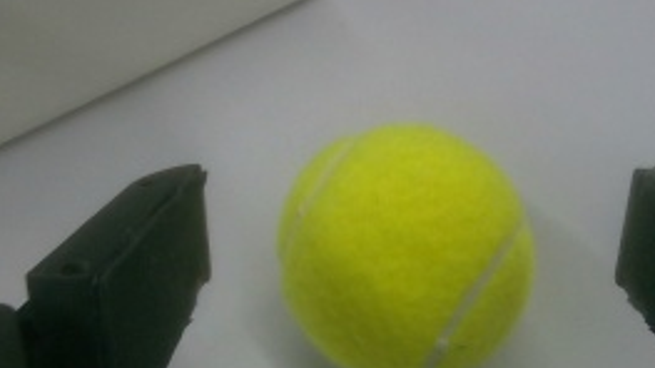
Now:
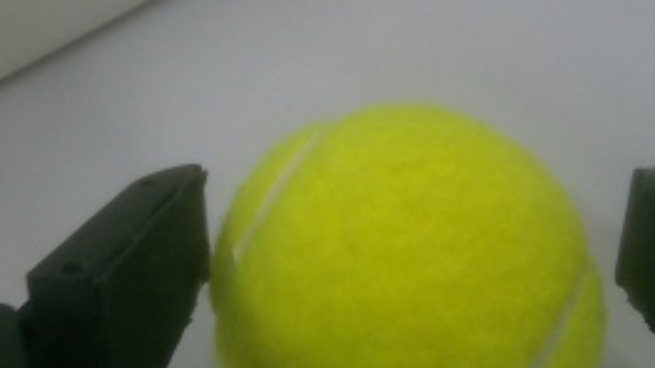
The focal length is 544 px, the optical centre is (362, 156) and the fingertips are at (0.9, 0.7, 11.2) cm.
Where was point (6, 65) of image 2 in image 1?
[90, 92]
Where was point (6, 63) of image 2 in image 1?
[90, 90]
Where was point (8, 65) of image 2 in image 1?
[92, 92]
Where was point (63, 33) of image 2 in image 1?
[137, 68]
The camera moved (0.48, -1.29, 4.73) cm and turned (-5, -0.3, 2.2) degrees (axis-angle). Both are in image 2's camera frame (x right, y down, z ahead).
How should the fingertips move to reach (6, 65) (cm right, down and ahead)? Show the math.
Same point in image 1: (90, 92)
Lens distortion: small
Without the rotation = (90, 92) rotated by (5, 0.3, -2.2) degrees = (87, 54)
Shift in x = 87 - 6 = 81 px
Pixels from centre = 87 - 362 = -275 px
Depth = (focal length * move right - pixels from centre * move ahead) / shift = (544 * 0.48 - (-275) * 4.73) / 81 = (261.12 - (-1300.75)) / 81 = 1561.87 / 81 = 19.3 cm
Right of the camera ≈ -12.8 cm
Down from the camera ≈ -3.3 cm
From the fingertips = (right, down, depth) - fingertips = (-12.8, -3.3, 19.3) - (0.9, 0.7, 11.2) = (-13.7, -4.0, 8.1) cm
Would closing now pinch that exact spot? no
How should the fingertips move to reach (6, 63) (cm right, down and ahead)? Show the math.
Same point in image 1: (90, 90)
Lens distortion: small
Without the rotation = (90, 90) rotated by (5, 0.3, -2.2) degrees = (87, 52)
Shift in x = 87 - 6 = 81 px
Pixels from centre = 87 - 362 = -275 px
Depth = (focal length * move right - pixels from centre * move ahead) / shift = (544 * 0.48 - (-275) * 4.73) / 81 = (261.12 - (-1300.75)) / 81 = 1561.87 / 81 = 19.3 cm
Right of the camera ≈ -12.8 cm
Down from the camera ≈ -3.3 cm
From the fingertips = (right, down, depth) - fingertips = (-12.8, -3.3, 19.3) - (0.9, 0.7, 11.2) = (-13.7, -4.0, 8.1) cm
Would closing now pinch that exact spot? no
